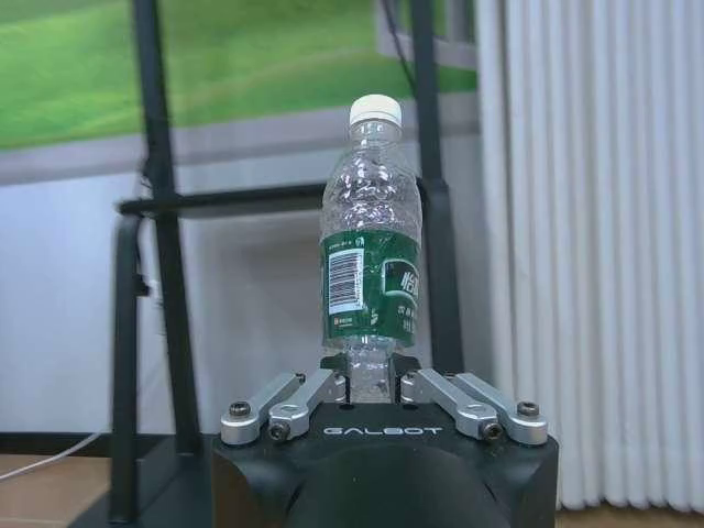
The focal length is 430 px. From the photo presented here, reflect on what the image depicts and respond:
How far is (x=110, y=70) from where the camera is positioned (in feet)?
3.114

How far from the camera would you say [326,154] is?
887 mm

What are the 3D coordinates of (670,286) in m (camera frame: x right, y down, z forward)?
(0.535, 0.032, 0.703)

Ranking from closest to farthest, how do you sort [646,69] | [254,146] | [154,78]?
[646,69] → [154,78] → [254,146]

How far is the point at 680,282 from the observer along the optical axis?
0.700m

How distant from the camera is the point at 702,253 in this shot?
0.681 m

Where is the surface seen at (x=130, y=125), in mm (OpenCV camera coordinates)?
(-479, -315, 954)

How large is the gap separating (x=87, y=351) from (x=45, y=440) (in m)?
0.263

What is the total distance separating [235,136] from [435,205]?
502 mm

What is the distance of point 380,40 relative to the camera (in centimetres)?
84.3

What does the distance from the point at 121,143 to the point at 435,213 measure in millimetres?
746

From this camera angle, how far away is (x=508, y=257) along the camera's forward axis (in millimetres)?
739

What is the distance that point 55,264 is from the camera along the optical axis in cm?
101.7

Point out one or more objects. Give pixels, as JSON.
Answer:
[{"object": "bottle", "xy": [373, 276]}]

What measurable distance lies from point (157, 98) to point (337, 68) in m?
0.347

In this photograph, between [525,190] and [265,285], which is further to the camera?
[265,285]

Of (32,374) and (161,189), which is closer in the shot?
(161,189)

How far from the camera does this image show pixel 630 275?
711 mm
